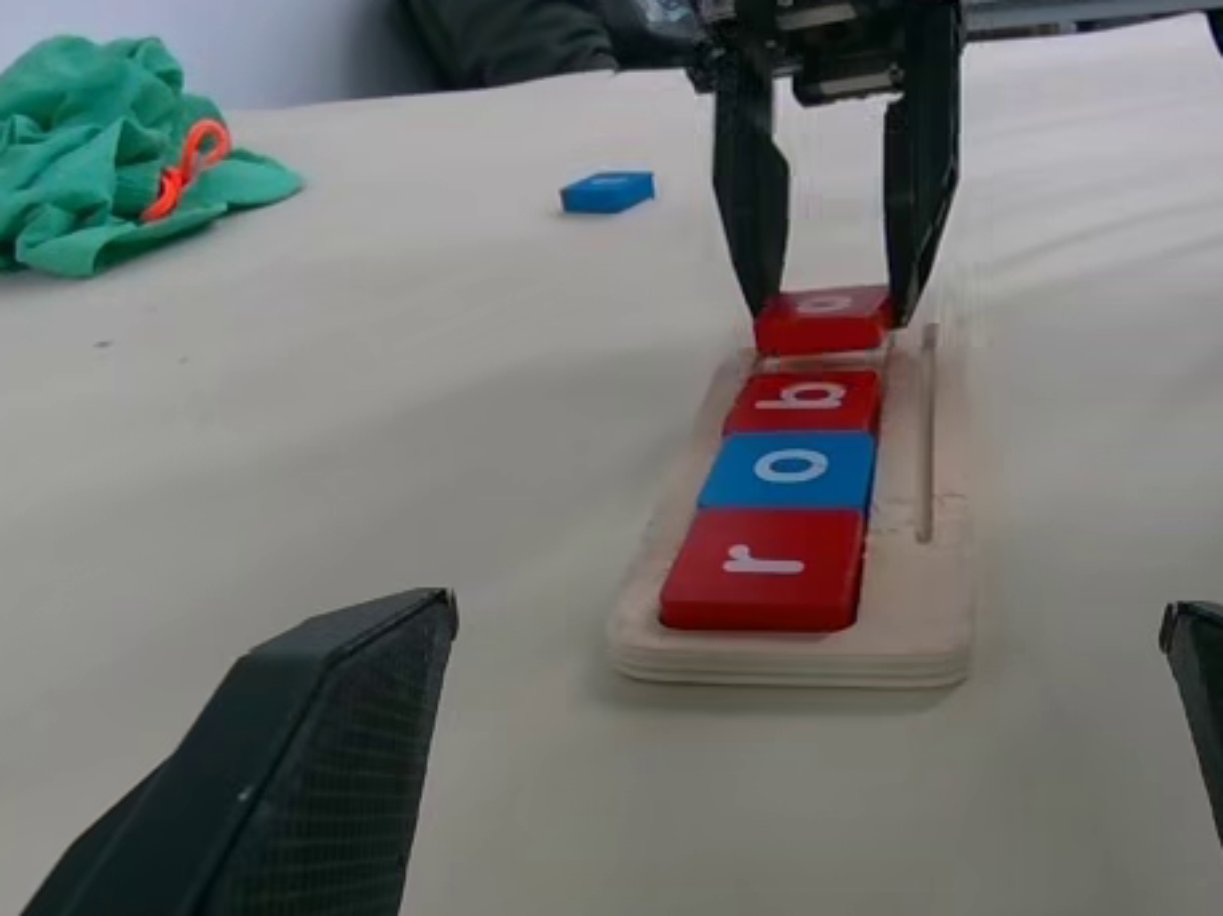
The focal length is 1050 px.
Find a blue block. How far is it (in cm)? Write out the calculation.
Location: (607, 188)
Edge pixels: (562, 193), (652, 193)
Size in the image = 652 - 562 = 90 px
Actual size ≈ 3.6 cm
Depth = focal length × actual size / size in the image = 1050 × 3.6 / 90 = 42.0 cm
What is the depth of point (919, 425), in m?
0.22
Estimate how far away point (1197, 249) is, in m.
0.31
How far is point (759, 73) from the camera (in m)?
0.25
